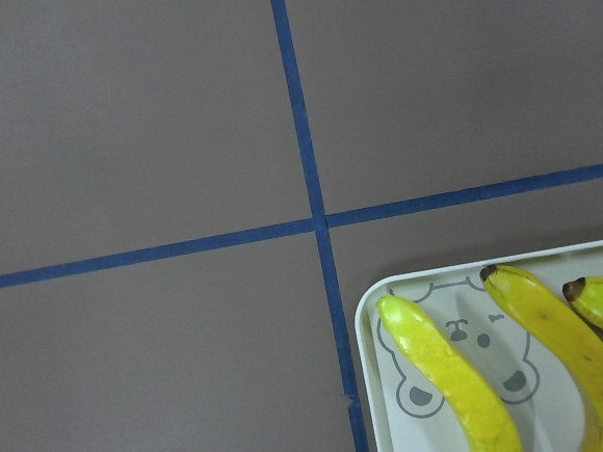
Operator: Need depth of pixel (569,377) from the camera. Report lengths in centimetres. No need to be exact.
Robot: It's about 34cm away.
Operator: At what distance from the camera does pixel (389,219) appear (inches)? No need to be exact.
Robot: Looks like 14in.
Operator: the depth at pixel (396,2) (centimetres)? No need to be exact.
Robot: The camera is 34cm from pixel (396,2).
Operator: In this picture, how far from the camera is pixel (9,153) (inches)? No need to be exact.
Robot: I'd say 15in.
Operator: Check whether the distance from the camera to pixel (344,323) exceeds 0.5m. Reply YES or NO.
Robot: NO.
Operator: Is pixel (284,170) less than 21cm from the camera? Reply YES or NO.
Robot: NO.
